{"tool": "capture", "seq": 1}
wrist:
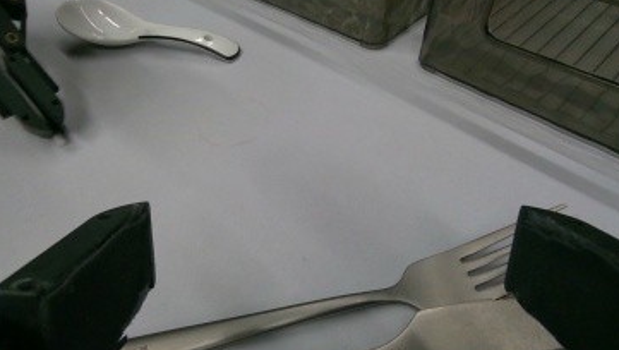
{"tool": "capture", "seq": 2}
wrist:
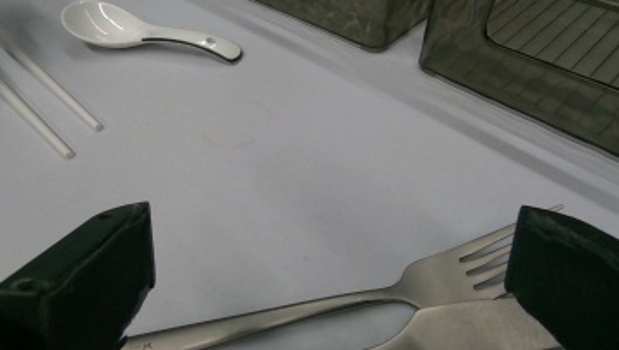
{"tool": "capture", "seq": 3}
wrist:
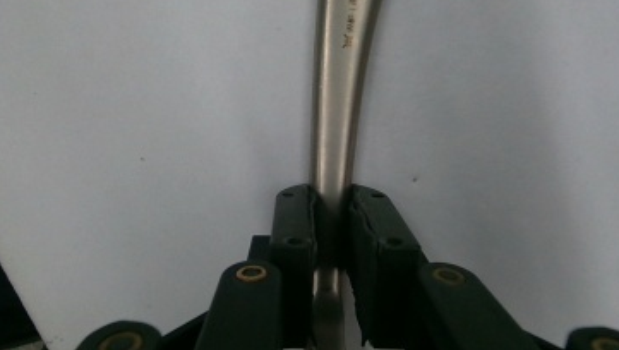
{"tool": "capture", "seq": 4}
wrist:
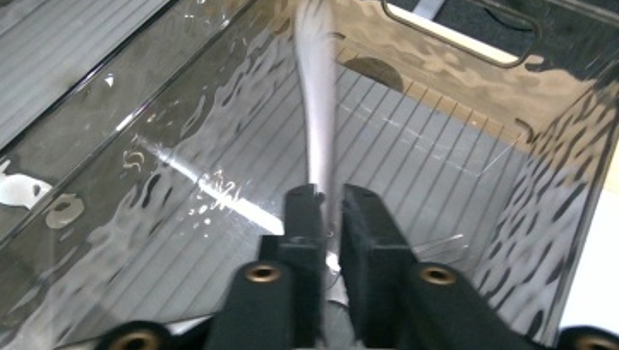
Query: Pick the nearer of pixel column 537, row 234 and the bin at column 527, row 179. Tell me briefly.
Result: Pixel column 537, row 234 is nearer.
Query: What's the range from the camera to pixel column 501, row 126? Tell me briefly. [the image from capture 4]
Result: Looks like 0.233 m.
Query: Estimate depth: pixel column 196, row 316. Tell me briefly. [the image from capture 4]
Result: The depth is 0.172 m.
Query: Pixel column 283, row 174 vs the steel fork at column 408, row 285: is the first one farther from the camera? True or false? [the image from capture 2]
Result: true
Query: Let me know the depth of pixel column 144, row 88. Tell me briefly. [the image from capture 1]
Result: 0.228 m, roughly.
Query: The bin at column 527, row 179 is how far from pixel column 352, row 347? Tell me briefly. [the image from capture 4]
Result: Somewhere around 0.126 m.
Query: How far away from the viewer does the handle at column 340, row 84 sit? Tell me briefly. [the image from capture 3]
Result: It's roughly 0.083 m from the lens.
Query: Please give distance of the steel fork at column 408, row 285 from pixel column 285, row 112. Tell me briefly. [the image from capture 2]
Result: approx 0.114 m
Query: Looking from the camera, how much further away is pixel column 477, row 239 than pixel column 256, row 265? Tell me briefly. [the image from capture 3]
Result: Approximately 0.041 m.
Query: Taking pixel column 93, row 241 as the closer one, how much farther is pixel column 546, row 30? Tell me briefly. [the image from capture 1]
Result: 0.180 m farther.
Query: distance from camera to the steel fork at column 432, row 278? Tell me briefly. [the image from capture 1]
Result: The camera is 0.141 m from the steel fork at column 432, row 278.
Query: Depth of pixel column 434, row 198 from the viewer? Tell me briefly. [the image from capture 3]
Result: About 0.109 m.
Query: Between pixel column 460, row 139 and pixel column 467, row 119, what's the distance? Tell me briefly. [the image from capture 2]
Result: About 0.016 m apart.
